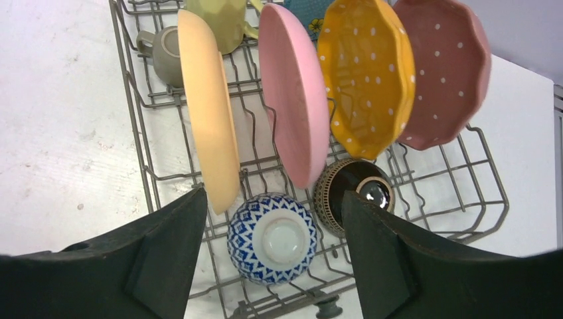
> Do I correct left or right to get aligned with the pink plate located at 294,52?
Right.
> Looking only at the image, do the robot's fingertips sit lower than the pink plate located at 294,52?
Yes.
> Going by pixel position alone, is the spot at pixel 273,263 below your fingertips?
Yes.
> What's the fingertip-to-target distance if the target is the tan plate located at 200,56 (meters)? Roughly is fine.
0.12 m.
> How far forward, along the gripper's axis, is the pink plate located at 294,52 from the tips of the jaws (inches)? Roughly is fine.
5 in.
